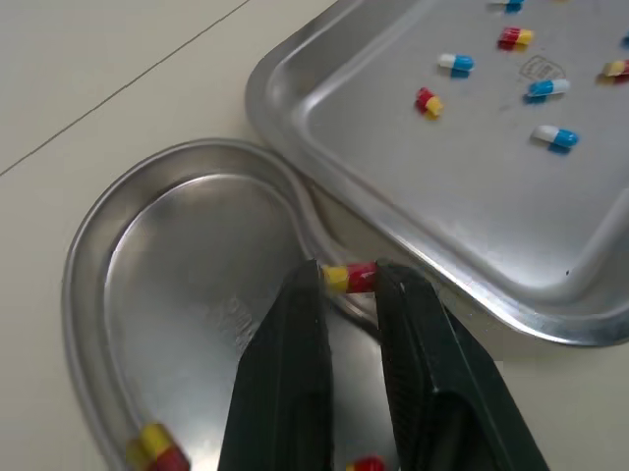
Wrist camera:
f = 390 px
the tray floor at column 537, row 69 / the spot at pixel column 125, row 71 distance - 0.24 m
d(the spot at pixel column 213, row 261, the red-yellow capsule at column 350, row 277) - 0.09 m
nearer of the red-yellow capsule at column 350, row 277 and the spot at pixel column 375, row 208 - the red-yellow capsule at column 350, row 277
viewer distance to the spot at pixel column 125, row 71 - 0.23 m
